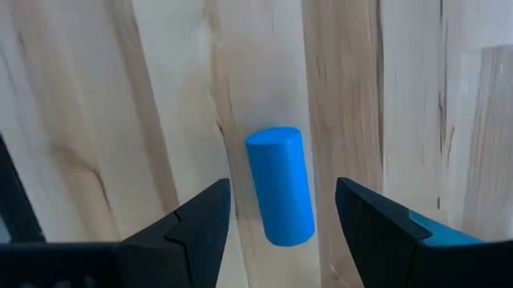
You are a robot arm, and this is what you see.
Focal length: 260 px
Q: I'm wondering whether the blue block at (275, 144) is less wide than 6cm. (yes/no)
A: yes
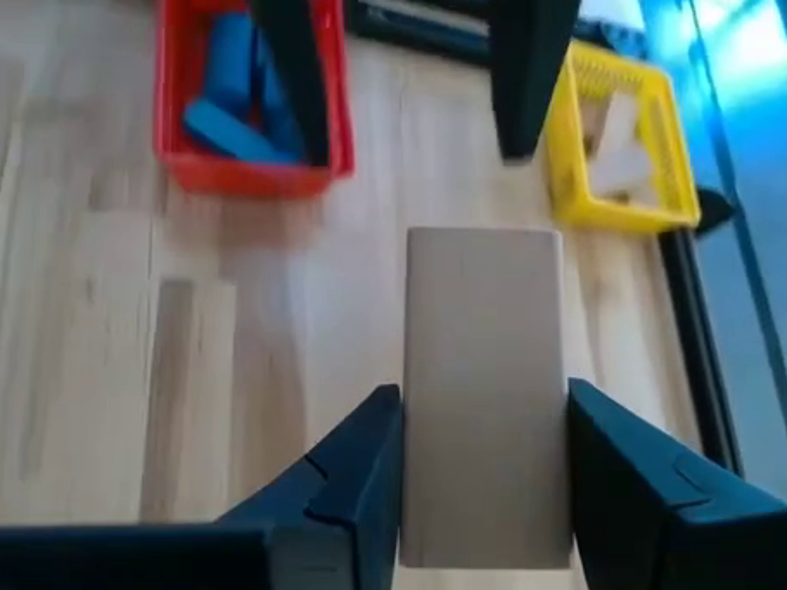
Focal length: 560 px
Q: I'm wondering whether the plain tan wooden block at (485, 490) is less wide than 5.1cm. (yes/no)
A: yes
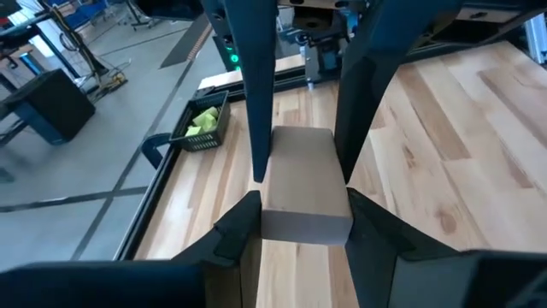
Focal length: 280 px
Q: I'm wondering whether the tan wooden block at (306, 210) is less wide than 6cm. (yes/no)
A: yes
